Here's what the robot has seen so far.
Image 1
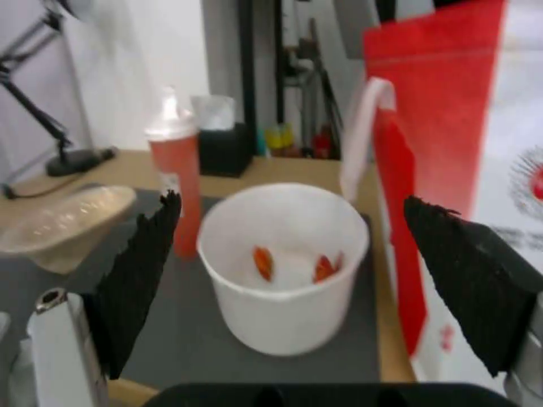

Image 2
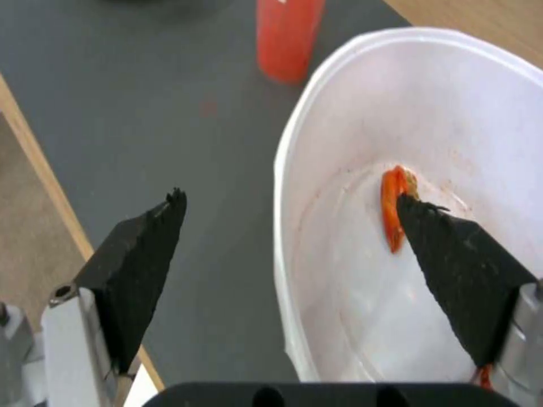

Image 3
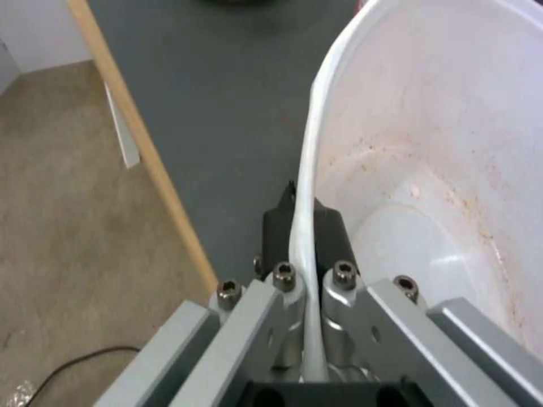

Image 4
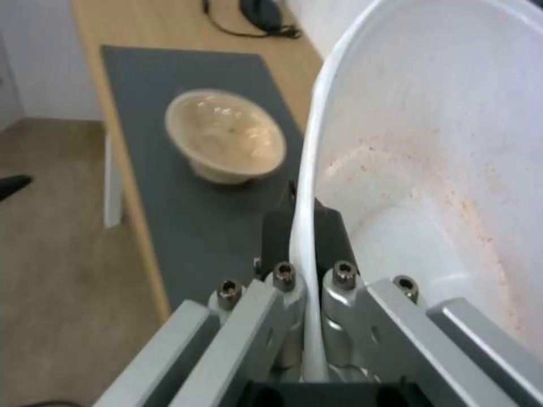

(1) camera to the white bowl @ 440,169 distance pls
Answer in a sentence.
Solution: The image puts the white bowl @ 440,169 at a depth of 8.1 inches.
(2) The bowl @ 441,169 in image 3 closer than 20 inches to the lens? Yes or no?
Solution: Yes.
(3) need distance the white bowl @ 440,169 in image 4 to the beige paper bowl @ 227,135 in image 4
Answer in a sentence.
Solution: The 3D distance between the white bowl @ 440,169 in image 4 and the beige paper bowl @ 227,135 in image 4 comes to 15.6 inches.
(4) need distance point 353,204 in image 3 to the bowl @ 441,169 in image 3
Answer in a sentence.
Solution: The vector from point 353,204 in image 3 to the bowl @ 441,169 in image 3 has a length of 3.0 inches.
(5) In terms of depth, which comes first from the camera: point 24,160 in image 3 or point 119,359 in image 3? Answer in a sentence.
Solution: Weighing point 24,160 in image 3 against point 119,359 in image 3 for camera distance, the nearer is point 119,359 in image 3.
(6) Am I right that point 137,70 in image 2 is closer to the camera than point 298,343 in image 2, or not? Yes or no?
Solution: No.
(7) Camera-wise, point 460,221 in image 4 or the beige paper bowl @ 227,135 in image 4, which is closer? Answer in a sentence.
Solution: For point 460,221 in image 4 versus the beige paper bowl @ 227,135 in image 4, closer to the camera is point 460,221 in image 4.
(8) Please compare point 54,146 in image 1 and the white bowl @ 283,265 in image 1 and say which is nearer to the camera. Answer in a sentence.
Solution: The nearer to the camera, of point 54,146 in image 1 and the white bowl @ 283,265 in image 1, is the white bowl @ 283,265 in image 1.
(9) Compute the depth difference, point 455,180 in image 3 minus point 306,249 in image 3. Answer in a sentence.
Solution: The camera's distance to point 455,180 in image 3 is greater than its distance to point 306,249 in image 3 by 4.0 inches.
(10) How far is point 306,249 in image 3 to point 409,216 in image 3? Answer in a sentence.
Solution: From point 306,249 in image 3 to point 409,216 in image 3 it is 5.1 inches.
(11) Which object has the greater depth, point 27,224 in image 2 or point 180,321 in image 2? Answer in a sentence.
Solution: Of point 27,224 in image 2 and point 180,321 in image 2, the camera is farther from point 27,224 in image 2.
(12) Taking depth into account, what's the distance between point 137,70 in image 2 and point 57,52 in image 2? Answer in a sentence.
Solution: Between point 137,70 in image 2 and point 57,52 in image 2, the distance is 3.2 inches.
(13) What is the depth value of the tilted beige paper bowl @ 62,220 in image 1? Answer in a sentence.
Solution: The estimated depth of the tilted beige paper bowl @ 62,220 in image 1 from the camera is 20.7 inches.
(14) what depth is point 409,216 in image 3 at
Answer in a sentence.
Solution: Point 409,216 in image 3 sits 7.8 inches from the camera.
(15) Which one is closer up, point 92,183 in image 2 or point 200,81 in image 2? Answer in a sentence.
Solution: For point 92,183 in image 2 versus point 200,81 in image 2, closer to the camera is point 92,183 in image 2.
